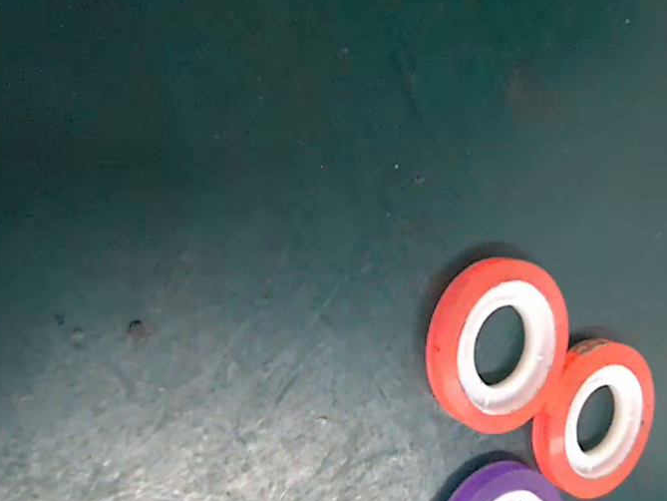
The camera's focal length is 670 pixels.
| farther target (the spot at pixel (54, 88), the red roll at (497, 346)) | the red roll at (497, 346) |
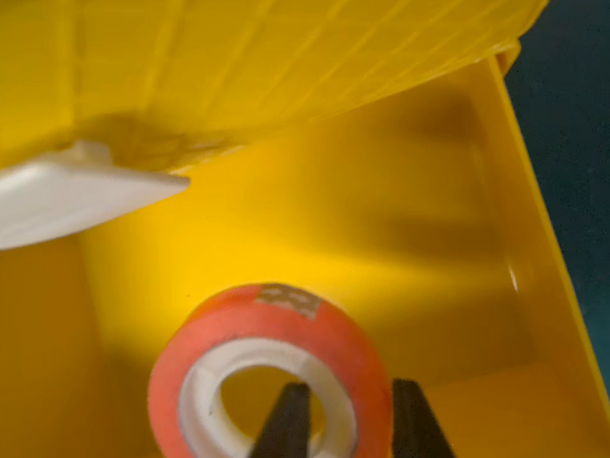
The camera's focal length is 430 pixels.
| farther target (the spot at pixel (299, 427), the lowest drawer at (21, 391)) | the lowest drawer at (21, 391) |
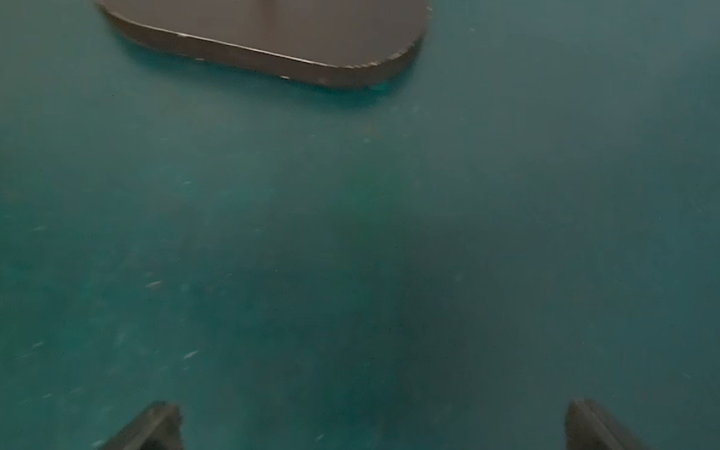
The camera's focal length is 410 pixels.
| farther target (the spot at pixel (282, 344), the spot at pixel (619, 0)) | the spot at pixel (619, 0) |
